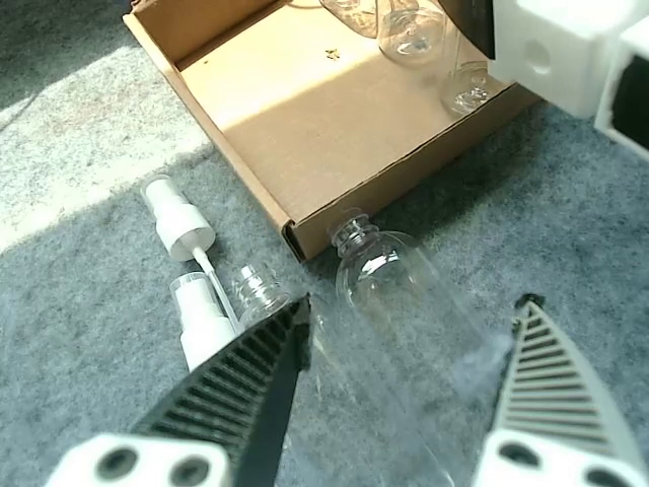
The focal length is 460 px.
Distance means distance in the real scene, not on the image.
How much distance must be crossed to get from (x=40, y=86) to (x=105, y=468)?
27.9cm

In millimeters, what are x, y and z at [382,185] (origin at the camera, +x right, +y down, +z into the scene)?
(24, -24, 189)

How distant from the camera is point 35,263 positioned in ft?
0.764

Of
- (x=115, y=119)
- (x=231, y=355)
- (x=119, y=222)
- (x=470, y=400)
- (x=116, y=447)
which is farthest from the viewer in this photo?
(x=115, y=119)

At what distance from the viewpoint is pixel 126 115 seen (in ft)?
0.853

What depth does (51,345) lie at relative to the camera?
0.215 m

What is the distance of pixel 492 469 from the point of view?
0.067 metres

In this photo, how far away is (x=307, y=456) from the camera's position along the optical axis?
0.183 m

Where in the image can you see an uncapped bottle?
[405,299]

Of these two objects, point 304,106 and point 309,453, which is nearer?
point 309,453

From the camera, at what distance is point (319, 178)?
227 millimetres

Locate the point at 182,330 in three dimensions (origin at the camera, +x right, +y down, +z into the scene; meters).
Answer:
(-0.065, 0.040, 0.209)

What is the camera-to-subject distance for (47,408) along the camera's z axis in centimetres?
20.5

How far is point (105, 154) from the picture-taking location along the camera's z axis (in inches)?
9.91

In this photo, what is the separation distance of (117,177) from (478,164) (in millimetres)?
185

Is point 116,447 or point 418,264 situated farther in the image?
point 418,264

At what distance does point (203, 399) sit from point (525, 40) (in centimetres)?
12.0

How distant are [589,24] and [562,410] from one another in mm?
85
